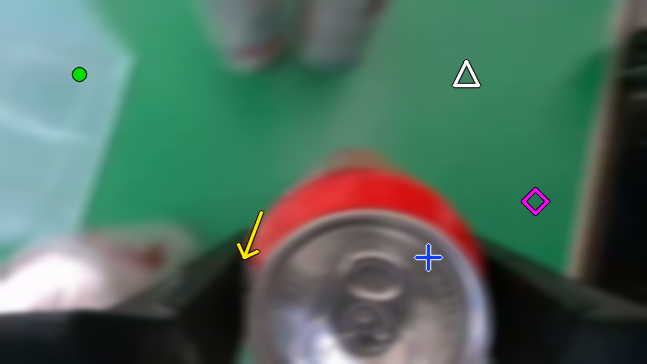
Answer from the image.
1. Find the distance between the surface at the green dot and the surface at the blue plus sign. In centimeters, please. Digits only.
29.1
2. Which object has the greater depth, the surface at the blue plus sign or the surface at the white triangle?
surface at the white triangle
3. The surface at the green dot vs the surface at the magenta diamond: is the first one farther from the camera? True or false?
False.
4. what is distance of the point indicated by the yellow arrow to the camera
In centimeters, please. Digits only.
8.7
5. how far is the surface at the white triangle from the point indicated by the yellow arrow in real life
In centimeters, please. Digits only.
28.3
